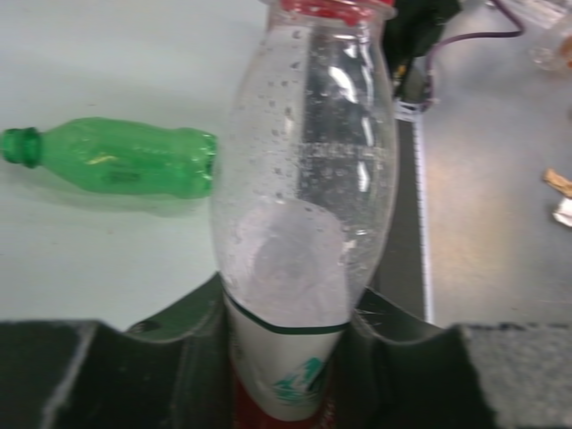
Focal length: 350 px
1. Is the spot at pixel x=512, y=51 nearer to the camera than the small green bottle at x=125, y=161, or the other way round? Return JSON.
{"estimate": "small green bottle at x=125, y=161"}
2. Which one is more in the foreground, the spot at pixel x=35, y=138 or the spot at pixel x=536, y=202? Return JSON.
{"estimate": "spot at pixel x=35, y=138"}
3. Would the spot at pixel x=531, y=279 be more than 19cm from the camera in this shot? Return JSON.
{"estimate": true}
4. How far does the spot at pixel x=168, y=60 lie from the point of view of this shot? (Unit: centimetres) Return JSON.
{"estimate_cm": 36}
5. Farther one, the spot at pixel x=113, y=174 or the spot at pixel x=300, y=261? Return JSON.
{"estimate": "spot at pixel x=113, y=174"}
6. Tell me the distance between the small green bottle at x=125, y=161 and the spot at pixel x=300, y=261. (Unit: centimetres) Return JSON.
{"estimate_cm": 24}
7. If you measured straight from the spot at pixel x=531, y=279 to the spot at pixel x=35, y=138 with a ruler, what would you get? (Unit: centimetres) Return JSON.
{"estimate_cm": 54}
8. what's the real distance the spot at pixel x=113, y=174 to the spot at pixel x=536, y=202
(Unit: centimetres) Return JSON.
{"estimate_cm": 53}
